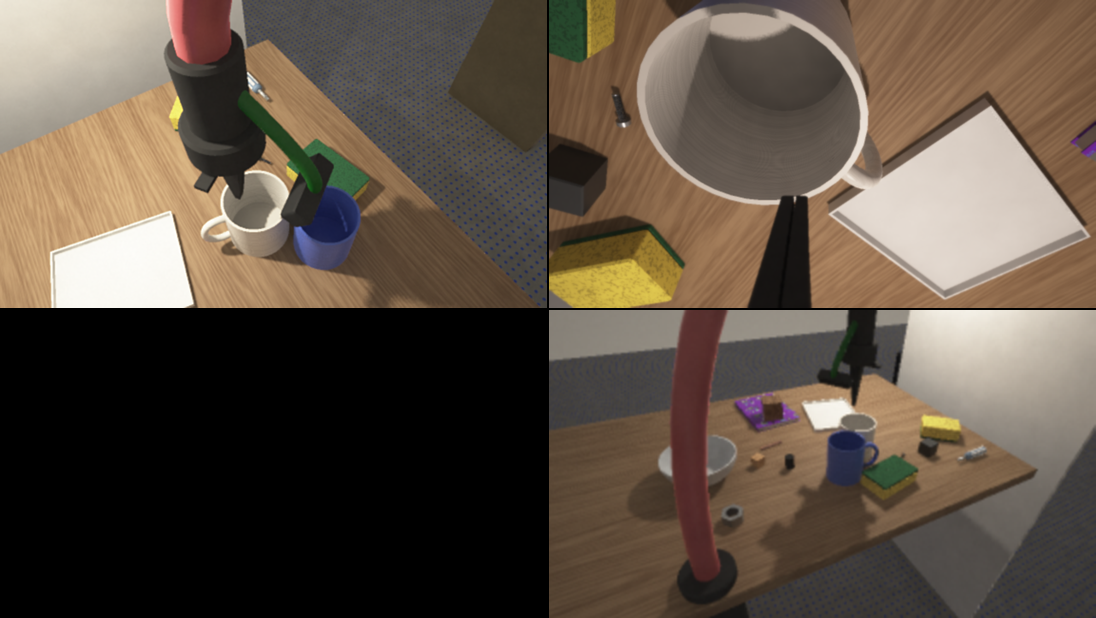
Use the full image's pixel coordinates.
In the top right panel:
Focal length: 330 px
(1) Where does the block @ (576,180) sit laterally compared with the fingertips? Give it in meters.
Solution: 0.166 meters to the left
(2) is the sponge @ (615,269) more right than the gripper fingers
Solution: no
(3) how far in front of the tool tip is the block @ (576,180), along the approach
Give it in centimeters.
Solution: ~9.4 centimeters
